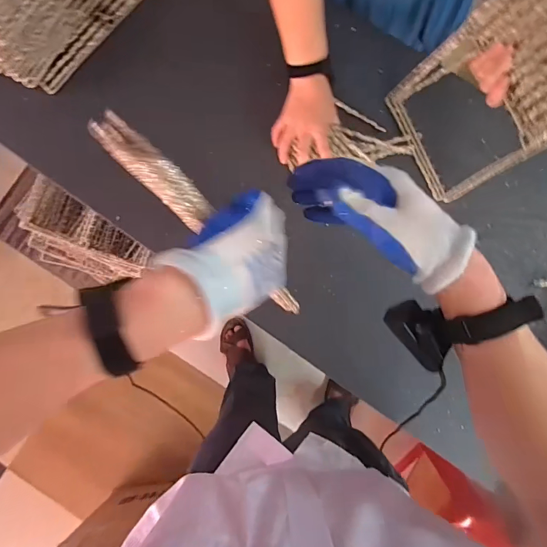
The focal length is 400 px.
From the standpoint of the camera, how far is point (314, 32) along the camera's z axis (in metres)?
0.575

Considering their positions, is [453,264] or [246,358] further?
[246,358]

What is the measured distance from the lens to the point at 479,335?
349 millimetres

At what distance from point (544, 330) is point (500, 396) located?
1.423 ft

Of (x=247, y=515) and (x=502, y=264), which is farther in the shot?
(x=502, y=264)

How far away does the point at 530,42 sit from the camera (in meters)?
0.496

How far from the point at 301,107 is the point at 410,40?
1.448 ft

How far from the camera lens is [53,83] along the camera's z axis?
735 mm

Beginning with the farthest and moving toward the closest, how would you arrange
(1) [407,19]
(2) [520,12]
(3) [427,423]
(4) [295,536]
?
(1) [407,19] → (3) [427,423] → (2) [520,12] → (4) [295,536]

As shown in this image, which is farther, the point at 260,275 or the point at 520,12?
the point at 520,12

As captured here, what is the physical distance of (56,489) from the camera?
1.404 m

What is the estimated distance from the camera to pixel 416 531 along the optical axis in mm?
330

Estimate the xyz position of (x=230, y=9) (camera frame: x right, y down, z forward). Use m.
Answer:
(-0.076, -0.483, 0.693)

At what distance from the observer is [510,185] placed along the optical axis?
2.230 feet

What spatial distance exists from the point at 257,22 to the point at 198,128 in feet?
0.736

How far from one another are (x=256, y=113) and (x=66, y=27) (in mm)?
370

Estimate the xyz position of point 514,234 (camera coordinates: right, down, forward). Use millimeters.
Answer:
(445, -76, 695)

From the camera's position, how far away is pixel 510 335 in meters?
0.328

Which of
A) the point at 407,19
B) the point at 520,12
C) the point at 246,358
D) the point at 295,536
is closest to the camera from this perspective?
the point at 295,536

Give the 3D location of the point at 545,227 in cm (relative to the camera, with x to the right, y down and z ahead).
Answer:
(50.2, -8.8, 69.0)

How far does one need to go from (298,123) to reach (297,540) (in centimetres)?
56.6

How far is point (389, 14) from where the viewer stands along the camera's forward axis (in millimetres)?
803

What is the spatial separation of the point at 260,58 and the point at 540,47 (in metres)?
0.448
